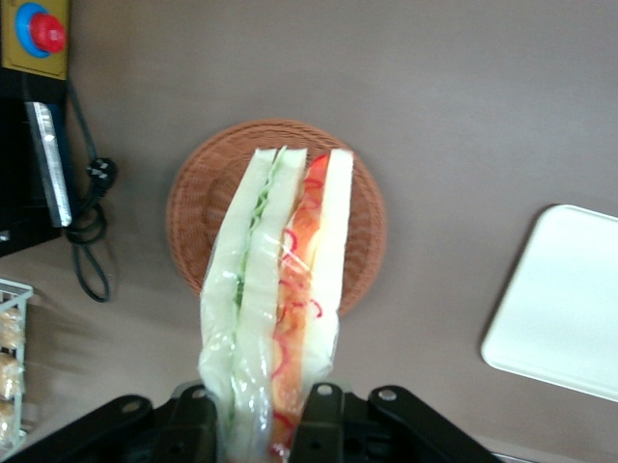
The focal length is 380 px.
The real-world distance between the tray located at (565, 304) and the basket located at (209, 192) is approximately 541 millimeters.
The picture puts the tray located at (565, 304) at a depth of 544 millimeters.
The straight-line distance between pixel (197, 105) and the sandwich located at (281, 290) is 456 millimeters.
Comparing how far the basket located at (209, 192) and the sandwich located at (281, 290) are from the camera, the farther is the basket.
